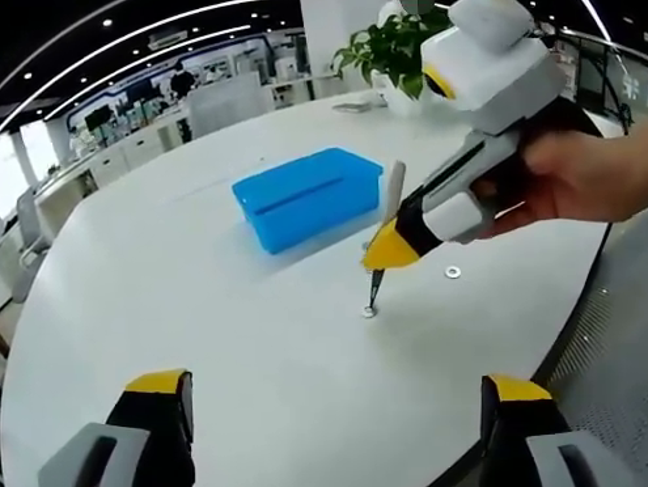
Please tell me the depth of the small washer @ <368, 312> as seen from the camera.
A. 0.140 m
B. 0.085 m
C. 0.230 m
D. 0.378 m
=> C. 0.230 m
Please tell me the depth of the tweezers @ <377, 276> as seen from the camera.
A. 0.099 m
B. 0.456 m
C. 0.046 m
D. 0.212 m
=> D. 0.212 m
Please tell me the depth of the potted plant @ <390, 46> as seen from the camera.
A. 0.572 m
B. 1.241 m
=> A. 0.572 m
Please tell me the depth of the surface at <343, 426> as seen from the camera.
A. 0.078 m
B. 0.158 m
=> B. 0.158 m
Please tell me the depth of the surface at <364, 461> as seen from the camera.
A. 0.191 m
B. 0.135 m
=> B. 0.135 m
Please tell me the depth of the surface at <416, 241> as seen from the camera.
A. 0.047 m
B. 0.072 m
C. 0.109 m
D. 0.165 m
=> D. 0.165 m
